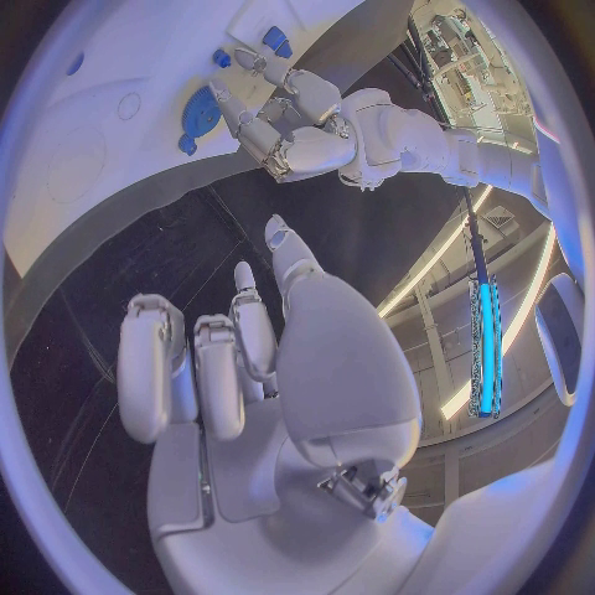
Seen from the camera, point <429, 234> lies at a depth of 85.6 centimeters.
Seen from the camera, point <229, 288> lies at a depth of 82.1 centimeters.
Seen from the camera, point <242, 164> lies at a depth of 38.7 centimeters.
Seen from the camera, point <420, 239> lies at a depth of 88.8 centimeters.
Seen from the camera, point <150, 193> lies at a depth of 18.1 centimeters.
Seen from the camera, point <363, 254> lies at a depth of 102.0 centimeters.
